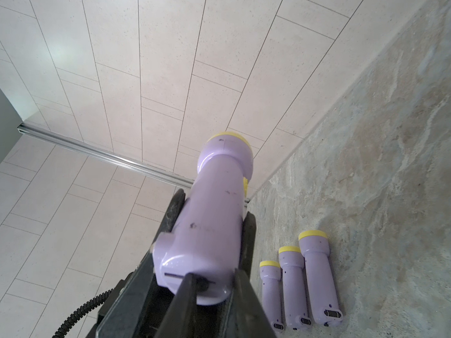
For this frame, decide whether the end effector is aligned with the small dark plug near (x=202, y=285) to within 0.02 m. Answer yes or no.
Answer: yes
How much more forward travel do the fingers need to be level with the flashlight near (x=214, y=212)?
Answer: ~1.1 in
